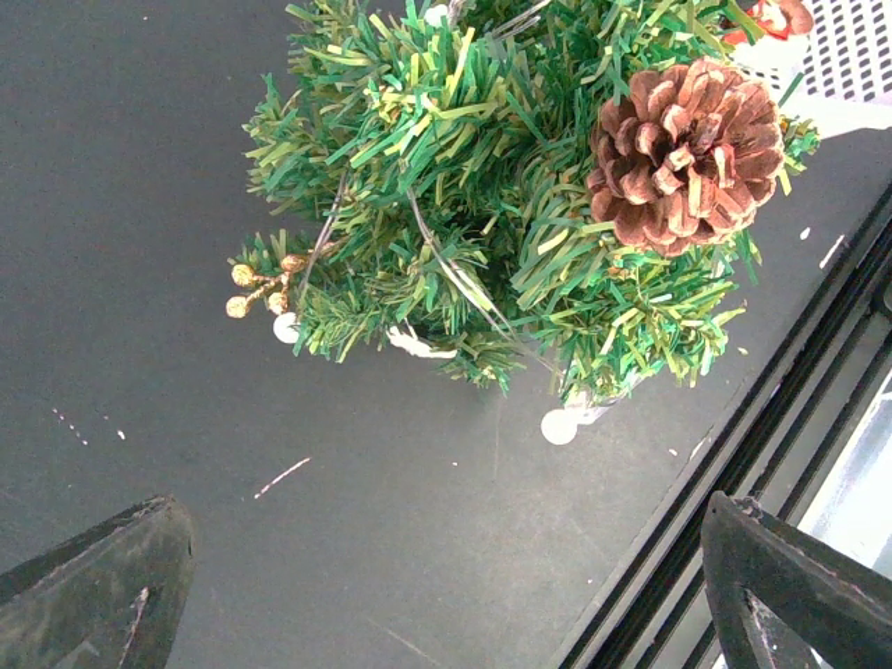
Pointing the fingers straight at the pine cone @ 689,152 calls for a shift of 0.050 m right and 0.057 m up.
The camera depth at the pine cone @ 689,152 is 0.117 m.
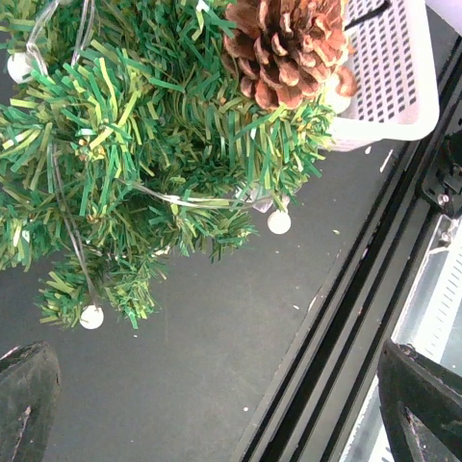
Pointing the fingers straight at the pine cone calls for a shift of 0.020 m right and 0.073 m up.
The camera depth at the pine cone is 0.119 m.
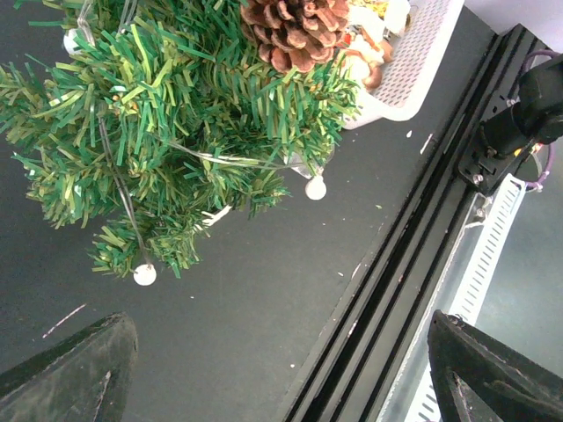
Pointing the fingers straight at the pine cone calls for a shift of 0.003 m right and 0.077 m up.
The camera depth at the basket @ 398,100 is 0.406 m.
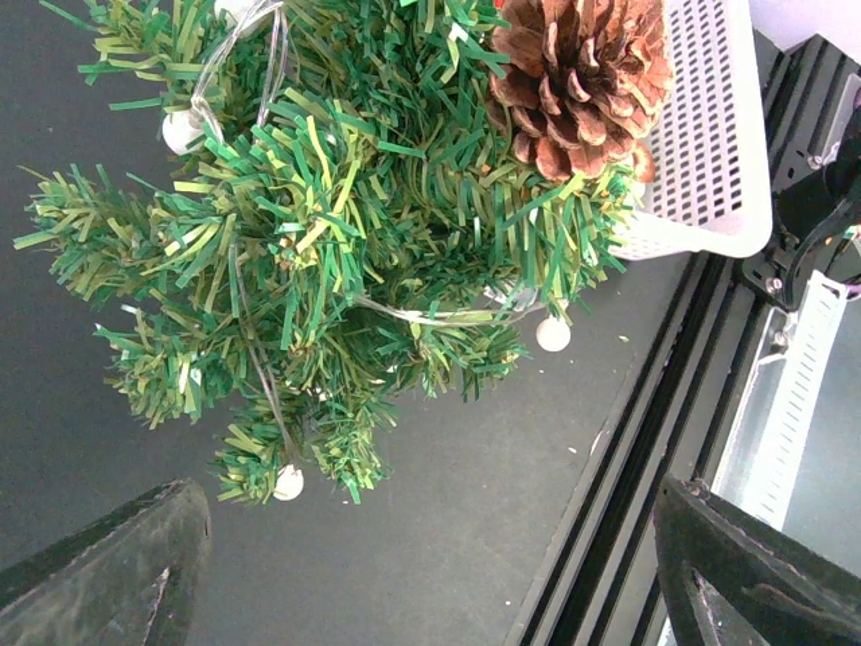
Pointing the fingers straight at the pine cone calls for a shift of 0.030 m right and 0.068 m up.
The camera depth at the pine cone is 0.110 m.
